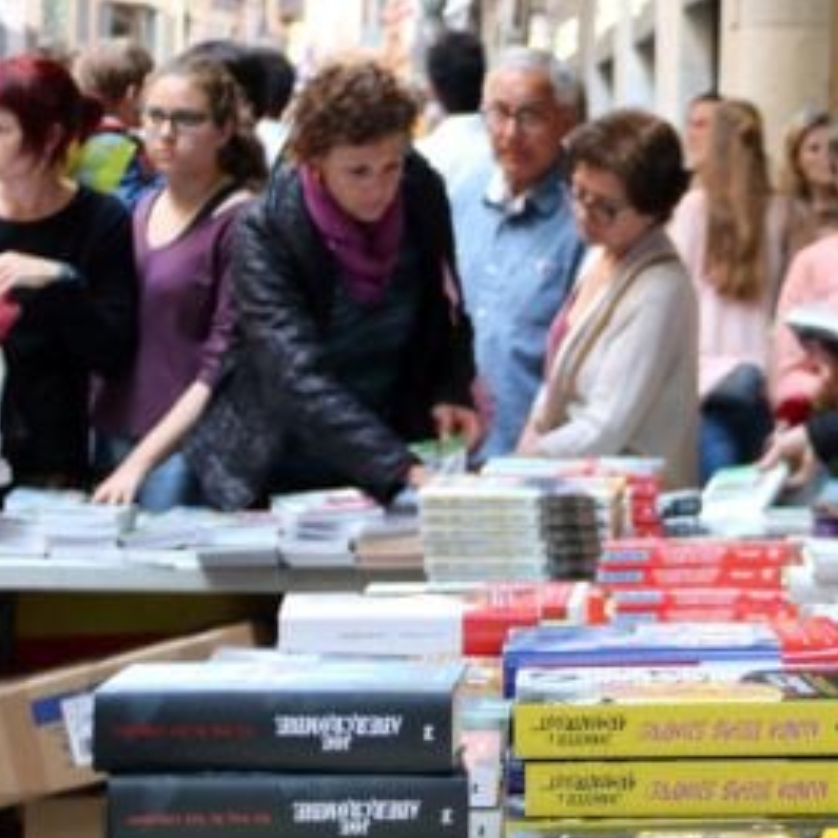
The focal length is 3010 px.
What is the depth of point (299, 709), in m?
3.242
